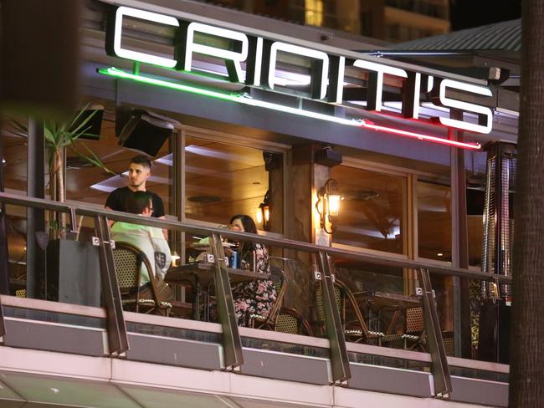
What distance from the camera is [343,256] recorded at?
712 inches

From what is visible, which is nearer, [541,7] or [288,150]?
[541,7]

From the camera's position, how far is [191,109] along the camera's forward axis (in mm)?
25239

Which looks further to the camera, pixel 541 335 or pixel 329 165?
pixel 329 165

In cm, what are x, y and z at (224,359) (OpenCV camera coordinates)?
(-38, 125, 1617)

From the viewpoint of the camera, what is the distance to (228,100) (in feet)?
84.9

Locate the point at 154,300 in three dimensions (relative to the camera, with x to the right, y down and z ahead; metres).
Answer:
(-0.91, 0.75, 15.63)

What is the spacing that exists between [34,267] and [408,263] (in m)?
5.73

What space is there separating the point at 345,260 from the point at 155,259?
2.88 metres

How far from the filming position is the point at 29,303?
46.5 feet

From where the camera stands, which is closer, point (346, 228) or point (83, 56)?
point (83, 56)

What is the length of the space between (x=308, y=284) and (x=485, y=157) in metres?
14.0

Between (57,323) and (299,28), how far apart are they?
1327cm

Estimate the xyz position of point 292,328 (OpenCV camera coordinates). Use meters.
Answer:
(0.18, 1.07, 17.30)

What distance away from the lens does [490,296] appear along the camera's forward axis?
20548mm

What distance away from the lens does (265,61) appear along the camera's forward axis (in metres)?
22.6

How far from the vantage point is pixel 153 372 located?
1534 centimetres

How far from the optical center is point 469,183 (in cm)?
3077

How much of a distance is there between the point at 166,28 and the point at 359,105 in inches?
156

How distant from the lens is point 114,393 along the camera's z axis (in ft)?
48.6

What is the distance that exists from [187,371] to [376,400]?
9.49ft

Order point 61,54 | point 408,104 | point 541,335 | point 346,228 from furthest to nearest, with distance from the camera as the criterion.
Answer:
point 346,228 > point 408,104 > point 541,335 > point 61,54

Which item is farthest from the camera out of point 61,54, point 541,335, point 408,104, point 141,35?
point 408,104
